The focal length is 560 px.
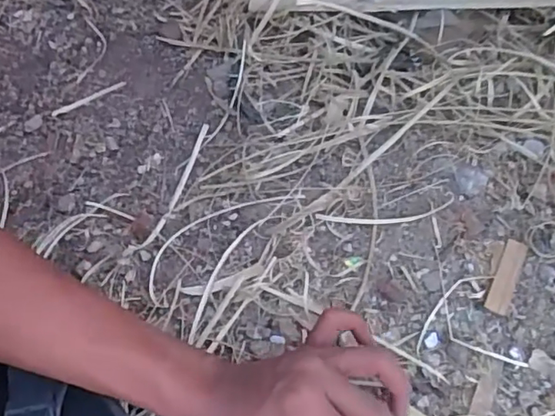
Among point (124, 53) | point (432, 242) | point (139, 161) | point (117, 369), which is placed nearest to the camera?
point (117, 369)

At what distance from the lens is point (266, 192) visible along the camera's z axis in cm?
49.0

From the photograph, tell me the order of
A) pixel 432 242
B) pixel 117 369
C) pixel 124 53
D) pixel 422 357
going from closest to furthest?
pixel 117 369 → pixel 422 357 → pixel 432 242 → pixel 124 53

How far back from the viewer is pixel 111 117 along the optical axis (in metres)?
0.551

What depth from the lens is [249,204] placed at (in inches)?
19.31

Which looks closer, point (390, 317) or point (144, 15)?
point (390, 317)

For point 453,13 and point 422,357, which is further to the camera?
point 453,13

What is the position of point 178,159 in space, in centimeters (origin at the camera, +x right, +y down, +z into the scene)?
(-9.3, -4.6, 53.0)

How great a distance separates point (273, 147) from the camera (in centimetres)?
50.9

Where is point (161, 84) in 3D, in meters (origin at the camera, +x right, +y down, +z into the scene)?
(-0.118, -0.126, 0.571)

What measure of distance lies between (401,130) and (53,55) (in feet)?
1.231

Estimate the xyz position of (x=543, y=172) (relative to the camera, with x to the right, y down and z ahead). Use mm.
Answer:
(233, -31, 487)

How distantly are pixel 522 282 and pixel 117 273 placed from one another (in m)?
0.329

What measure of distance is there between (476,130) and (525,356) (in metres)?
0.198

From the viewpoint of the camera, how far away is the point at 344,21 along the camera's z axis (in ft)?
1.829

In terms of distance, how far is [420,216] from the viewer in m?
0.476

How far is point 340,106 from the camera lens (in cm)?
53.3

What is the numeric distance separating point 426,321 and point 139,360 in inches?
8.58

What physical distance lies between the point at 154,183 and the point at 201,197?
49 mm

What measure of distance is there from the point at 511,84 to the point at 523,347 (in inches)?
9.89

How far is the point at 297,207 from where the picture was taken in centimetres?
48.2

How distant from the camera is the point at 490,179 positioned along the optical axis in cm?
49.0

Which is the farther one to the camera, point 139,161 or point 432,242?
point 139,161
